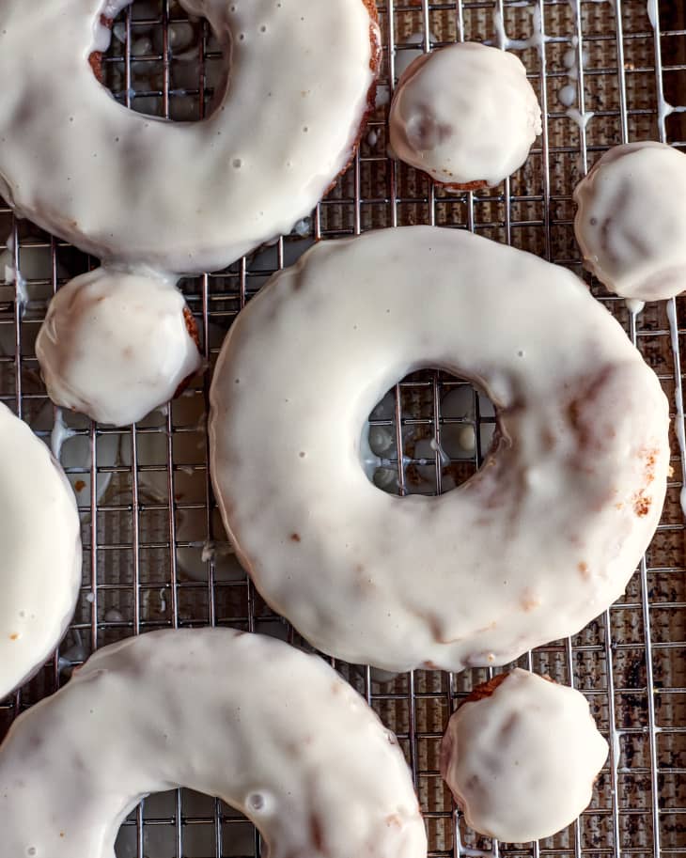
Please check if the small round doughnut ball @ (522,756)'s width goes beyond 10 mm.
Yes.
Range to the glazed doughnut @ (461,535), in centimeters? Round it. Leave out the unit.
30
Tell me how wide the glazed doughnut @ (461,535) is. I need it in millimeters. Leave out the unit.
95
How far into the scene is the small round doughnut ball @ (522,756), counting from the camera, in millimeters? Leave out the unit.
292
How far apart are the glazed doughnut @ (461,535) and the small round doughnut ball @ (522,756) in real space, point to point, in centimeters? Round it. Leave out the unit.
5
